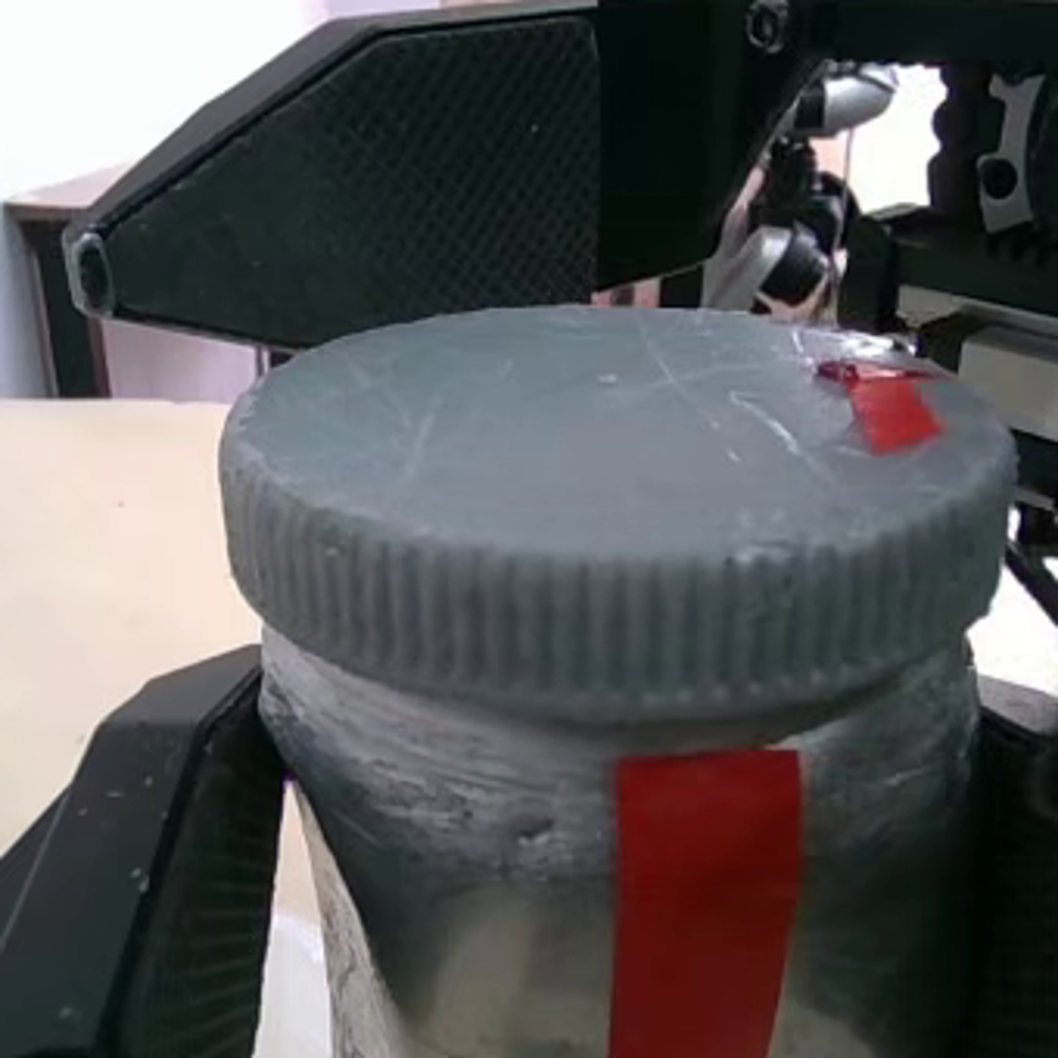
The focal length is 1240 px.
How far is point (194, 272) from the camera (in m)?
0.092
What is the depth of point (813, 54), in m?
0.121
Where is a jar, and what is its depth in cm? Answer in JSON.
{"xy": [592, 1015], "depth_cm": 6.9}
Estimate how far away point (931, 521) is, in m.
0.062
